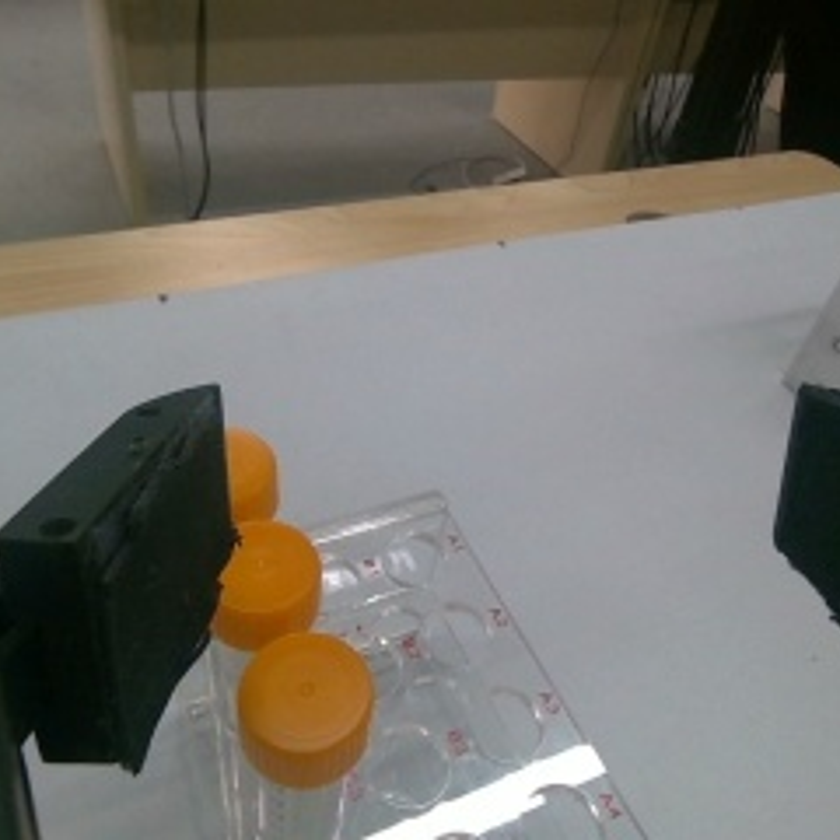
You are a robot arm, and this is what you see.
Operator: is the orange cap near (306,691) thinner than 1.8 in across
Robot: Yes
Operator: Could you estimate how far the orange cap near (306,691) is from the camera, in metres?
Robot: 0.114
